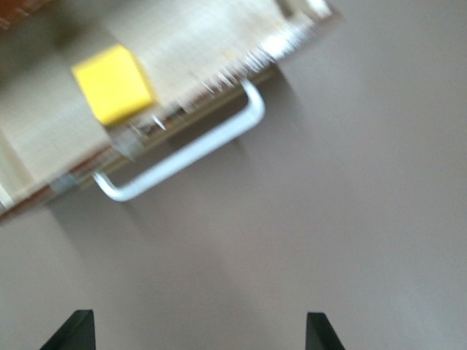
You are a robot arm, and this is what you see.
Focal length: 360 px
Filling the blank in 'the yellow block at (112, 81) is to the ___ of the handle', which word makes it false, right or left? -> Right
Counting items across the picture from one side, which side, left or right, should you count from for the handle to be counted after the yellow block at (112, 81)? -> Left
